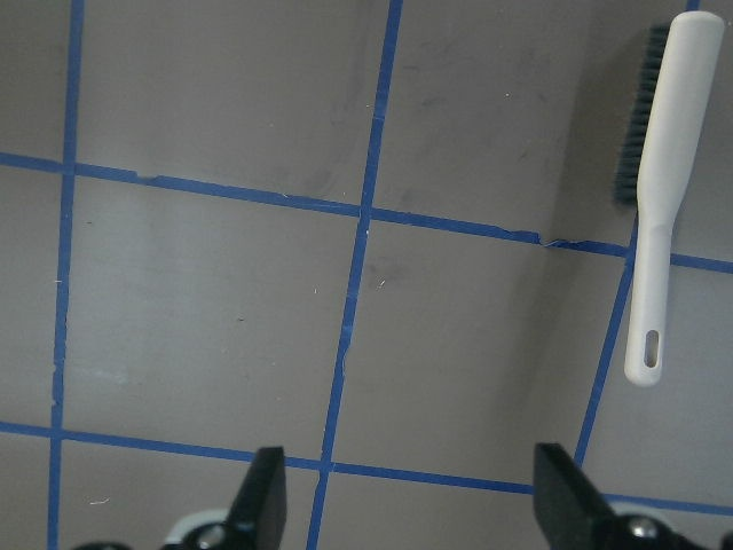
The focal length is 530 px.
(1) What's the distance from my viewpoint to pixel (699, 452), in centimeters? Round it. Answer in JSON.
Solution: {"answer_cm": 51}
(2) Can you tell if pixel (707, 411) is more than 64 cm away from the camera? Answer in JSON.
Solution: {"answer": false}
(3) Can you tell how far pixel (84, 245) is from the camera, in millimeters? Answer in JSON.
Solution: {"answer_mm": 442}
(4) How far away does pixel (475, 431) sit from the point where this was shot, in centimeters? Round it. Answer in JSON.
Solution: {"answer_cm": 49}
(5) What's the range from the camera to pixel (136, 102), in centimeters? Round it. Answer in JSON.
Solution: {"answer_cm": 42}
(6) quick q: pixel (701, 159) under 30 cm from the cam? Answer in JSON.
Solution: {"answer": false}
